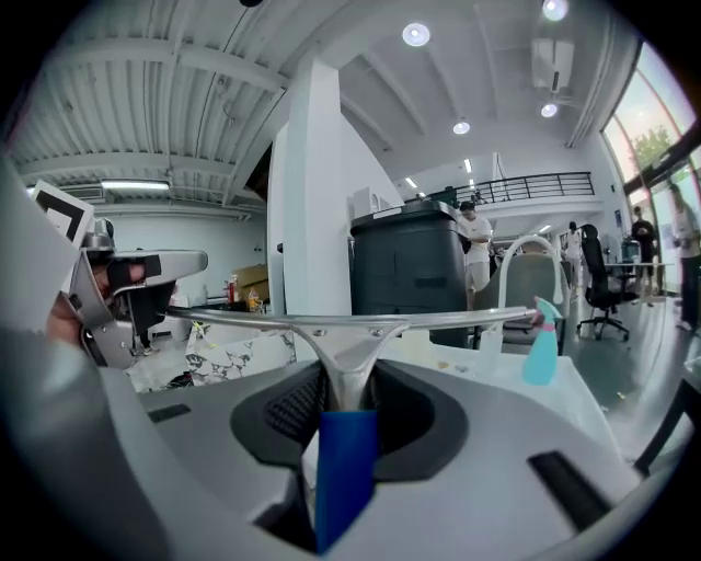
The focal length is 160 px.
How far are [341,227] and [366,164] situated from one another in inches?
94.91

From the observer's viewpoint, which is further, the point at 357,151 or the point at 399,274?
the point at 357,151

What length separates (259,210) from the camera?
10.500 feet

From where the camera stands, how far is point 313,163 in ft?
2.053

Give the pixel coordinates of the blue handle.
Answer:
(345,460)

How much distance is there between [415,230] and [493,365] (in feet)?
1.770

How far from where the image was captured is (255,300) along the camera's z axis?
91.2 centimetres

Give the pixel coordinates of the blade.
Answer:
(351, 321)

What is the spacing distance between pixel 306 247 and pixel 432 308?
54.8 cm

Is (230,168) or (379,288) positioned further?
(230,168)

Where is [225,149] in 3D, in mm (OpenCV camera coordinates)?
(-1717, -1767, 1600)

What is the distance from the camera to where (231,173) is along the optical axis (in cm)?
191.1

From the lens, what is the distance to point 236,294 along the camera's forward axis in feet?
4.626

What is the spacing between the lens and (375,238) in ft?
2.468

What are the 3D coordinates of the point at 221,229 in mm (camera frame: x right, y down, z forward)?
(-2871, -1087, 3090)

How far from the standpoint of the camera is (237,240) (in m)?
3.360

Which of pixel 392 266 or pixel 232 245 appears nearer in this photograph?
pixel 392 266

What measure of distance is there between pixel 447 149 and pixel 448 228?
6.113 meters

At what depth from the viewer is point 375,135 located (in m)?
4.458
